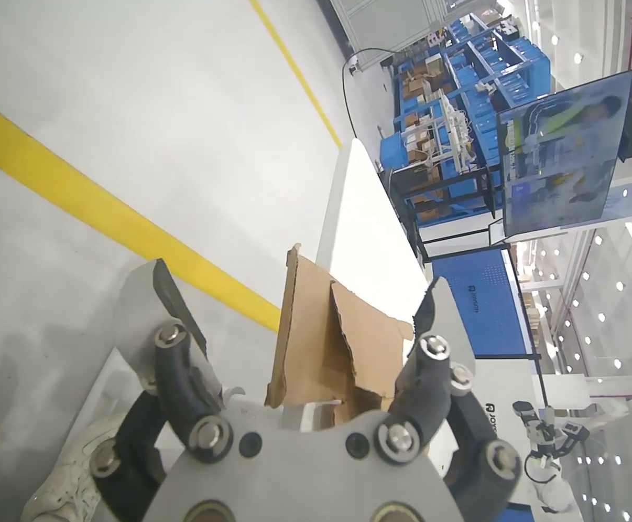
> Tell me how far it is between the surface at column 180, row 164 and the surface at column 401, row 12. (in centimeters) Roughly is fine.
Best guess: 267 centimeters.
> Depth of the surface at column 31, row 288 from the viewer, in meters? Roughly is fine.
Close to 0.42 meters.
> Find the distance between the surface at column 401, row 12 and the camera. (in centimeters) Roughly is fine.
218 centimeters, roughly.
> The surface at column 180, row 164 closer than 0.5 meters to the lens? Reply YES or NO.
NO
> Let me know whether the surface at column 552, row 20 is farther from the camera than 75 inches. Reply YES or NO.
YES
